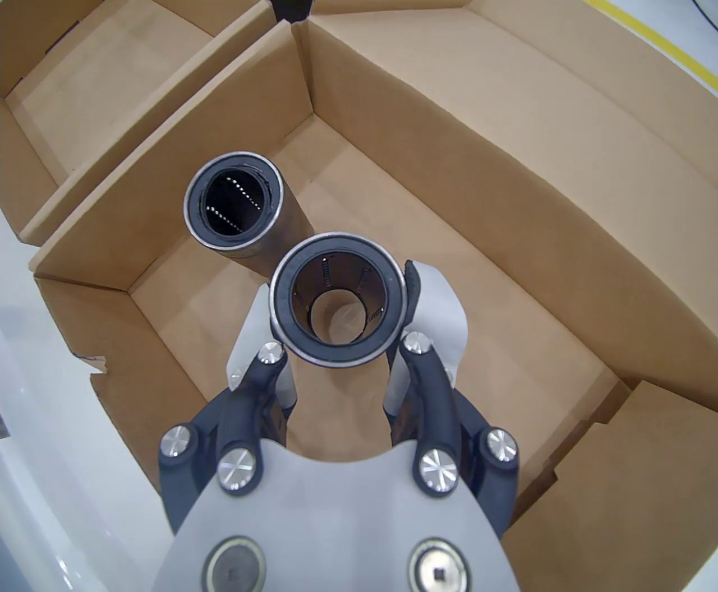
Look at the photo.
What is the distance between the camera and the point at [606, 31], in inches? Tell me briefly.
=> The point at [606, 31] lies at roughly 8.0 in from the camera.
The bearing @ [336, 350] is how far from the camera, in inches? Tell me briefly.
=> The bearing @ [336, 350] is at a depth of 3.9 in.
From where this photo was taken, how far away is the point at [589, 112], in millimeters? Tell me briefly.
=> The depth of the point at [589, 112] is 178 mm.
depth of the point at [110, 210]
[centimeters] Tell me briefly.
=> The point at [110, 210] is at a depth of 15.7 cm.
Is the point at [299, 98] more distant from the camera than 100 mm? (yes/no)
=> yes
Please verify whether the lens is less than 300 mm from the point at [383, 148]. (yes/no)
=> yes
